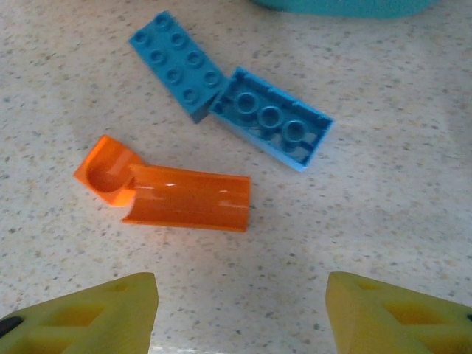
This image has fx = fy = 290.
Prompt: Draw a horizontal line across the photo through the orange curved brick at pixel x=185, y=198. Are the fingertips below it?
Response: Yes.

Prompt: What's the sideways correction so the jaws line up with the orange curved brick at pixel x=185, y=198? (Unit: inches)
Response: About 1.2 in left.

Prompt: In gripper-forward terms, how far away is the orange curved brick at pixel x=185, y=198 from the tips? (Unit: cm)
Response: Still 7.2 cm.

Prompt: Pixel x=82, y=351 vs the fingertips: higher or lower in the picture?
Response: Pixel x=82, y=351 is lower in the picture.

